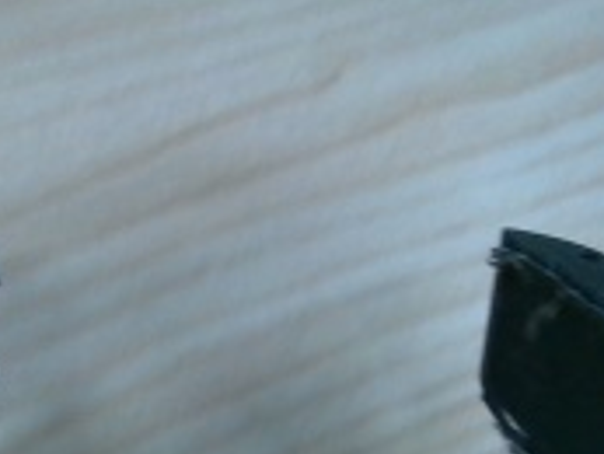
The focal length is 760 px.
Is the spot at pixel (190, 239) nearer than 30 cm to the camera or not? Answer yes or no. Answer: yes
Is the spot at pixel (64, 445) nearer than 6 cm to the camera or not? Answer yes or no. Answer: no
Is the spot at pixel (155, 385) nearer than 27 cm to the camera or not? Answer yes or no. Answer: yes
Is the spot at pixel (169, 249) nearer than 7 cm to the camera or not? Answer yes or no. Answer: no
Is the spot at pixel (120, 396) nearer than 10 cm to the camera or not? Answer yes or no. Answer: no
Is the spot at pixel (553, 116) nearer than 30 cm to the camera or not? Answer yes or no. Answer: yes
